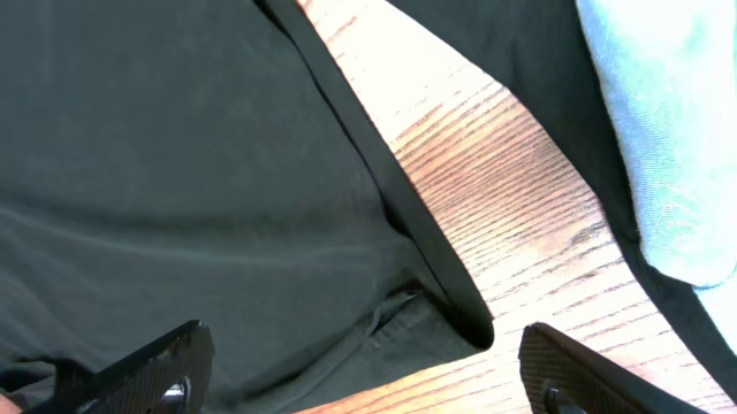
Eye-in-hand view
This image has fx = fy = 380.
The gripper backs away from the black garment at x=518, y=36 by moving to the left.
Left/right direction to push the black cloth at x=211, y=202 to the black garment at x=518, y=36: right.
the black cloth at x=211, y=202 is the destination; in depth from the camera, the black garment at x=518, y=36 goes farther
